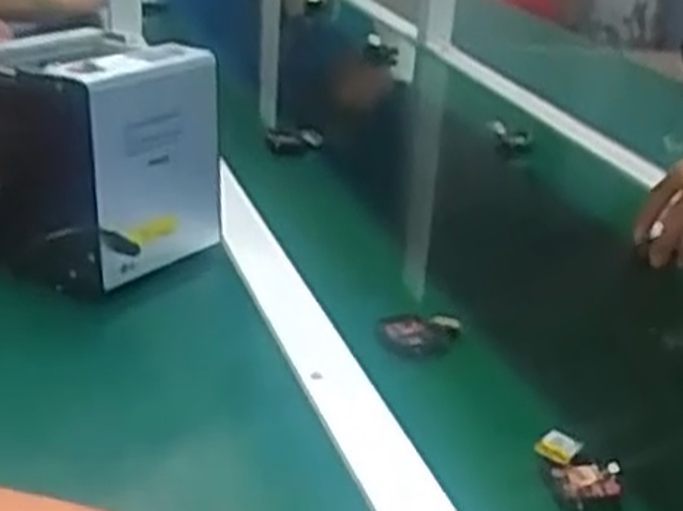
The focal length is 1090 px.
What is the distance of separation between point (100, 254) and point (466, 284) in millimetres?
689

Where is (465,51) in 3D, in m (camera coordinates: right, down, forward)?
(0.169, -0.275, 1.501)

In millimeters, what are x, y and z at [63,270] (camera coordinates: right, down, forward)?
(-183, 11, 742)

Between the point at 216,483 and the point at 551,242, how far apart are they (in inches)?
30.73

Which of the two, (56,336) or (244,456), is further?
(56,336)

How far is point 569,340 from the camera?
132.8 cm

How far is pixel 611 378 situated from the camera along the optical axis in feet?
4.292

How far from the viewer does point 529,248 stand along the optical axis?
1.298m

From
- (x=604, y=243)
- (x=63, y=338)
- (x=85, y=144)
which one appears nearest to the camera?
(x=63, y=338)

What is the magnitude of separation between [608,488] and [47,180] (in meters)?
0.512

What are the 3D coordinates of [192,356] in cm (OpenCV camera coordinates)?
(-8.6, 5.9, 64.0)

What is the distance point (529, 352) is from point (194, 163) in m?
0.690

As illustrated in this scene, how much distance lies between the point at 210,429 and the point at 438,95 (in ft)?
3.157

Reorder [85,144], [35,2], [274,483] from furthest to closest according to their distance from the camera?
1. [35,2]
2. [85,144]
3. [274,483]

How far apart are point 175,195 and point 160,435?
0.811ft

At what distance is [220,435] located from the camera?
0.596m

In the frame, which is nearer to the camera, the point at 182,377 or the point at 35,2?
the point at 182,377

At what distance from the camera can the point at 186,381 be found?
24.48 inches

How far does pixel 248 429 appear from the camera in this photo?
23.37 inches

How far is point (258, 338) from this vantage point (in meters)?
0.682

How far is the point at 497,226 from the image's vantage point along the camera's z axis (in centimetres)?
130.2

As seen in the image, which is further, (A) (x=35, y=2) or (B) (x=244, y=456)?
(A) (x=35, y=2)

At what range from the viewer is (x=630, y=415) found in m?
1.302
